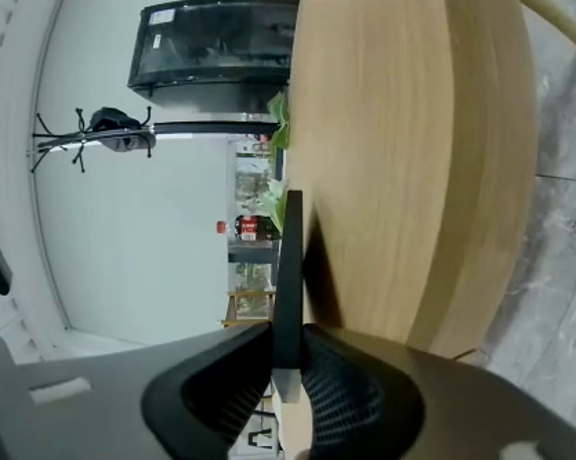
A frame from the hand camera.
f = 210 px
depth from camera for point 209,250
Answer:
58.6 inches
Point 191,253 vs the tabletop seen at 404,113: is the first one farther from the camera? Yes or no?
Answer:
yes
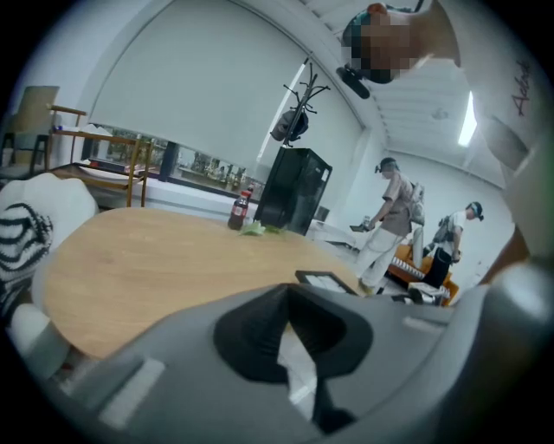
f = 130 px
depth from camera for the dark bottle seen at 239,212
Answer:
20.7 inches
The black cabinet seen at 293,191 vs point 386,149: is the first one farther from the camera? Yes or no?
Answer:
no
